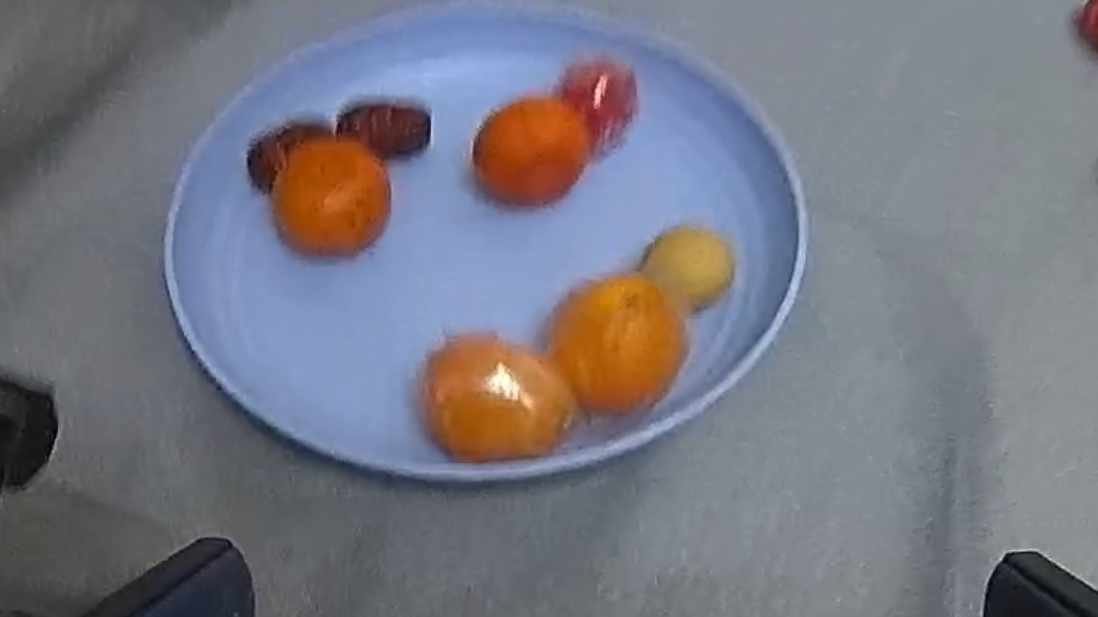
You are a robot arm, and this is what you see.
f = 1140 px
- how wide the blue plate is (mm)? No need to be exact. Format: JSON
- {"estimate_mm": 197}
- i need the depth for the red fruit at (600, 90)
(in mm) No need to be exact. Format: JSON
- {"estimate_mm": 382}
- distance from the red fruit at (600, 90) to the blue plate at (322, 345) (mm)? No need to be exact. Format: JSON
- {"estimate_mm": 127}
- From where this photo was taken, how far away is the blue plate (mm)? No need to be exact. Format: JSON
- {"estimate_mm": 336}
